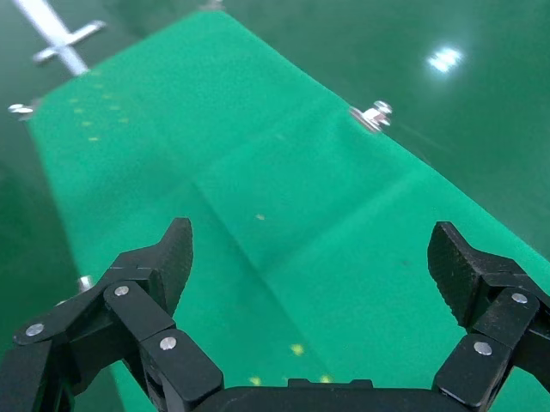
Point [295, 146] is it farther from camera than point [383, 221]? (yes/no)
yes
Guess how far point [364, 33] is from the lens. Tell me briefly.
The range from the camera to point [364, 33] is 78.5 cm.
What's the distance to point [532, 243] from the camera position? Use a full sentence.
In this image, the depth of point [532, 243] is roughly 49.3 cm.
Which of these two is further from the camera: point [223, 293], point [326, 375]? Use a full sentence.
Of point [223, 293] and point [326, 375], the camera is farther from point [223, 293].
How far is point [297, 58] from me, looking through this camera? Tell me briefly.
The camera's distance to point [297, 58] comes out to 80.8 cm.
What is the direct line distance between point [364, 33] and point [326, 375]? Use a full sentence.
Measured point to point, point [364, 33] and point [326, 375] are 67.1 cm apart.
